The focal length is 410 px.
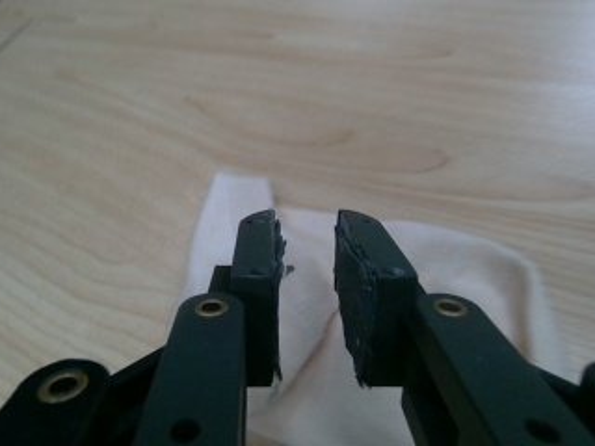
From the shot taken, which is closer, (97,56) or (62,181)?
(62,181)

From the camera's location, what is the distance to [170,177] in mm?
192

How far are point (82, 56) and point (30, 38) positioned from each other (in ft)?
0.243

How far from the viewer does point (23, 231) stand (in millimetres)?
196

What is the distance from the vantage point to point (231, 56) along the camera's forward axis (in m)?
0.231

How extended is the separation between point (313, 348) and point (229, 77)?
0.510 feet

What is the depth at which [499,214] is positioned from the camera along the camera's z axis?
0.148 meters

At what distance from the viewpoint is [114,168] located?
0.672 ft

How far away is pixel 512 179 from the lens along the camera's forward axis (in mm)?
154

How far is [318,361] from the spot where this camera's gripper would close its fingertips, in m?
0.045

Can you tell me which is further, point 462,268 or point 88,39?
point 88,39

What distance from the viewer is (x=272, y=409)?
13.0 cm

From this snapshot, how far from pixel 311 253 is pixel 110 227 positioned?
0.098 metres

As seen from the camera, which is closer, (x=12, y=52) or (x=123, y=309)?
(x=123, y=309)

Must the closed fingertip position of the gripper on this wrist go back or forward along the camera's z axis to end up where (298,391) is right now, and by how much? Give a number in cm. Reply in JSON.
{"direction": "forward", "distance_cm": 1.9}

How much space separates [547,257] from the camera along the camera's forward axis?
137 mm

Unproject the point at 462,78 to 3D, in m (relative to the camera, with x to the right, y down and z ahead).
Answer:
(0.073, -0.065, 0.185)

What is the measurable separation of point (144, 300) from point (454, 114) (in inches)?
5.95

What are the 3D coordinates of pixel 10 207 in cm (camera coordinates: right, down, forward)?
(-15.4, -0.8, 20.7)

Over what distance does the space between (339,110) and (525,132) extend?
7.7cm

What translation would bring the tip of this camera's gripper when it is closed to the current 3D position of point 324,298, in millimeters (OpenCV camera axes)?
(7, 20, 29)

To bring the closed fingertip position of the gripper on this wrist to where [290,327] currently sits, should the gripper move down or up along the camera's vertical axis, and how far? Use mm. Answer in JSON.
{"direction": "down", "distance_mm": 30}

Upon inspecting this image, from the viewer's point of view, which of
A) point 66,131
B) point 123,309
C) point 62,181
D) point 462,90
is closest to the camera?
point 123,309

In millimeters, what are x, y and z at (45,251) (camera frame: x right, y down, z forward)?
(-120, 14, 186)

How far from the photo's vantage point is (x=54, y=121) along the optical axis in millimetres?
238

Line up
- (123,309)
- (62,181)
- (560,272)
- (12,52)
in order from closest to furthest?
(560,272) < (123,309) < (62,181) < (12,52)

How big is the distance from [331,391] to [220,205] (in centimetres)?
9.0
